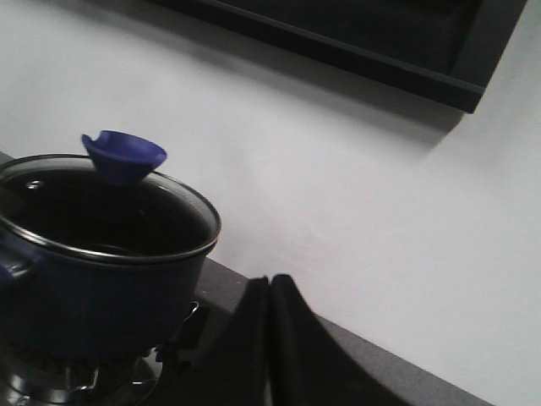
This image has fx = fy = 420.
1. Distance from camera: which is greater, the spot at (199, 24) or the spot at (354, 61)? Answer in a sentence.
The spot at (199, 24) is the more distant one.
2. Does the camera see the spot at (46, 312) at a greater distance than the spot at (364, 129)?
no
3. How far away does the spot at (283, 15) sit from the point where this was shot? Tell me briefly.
18.2 inches, roughly.
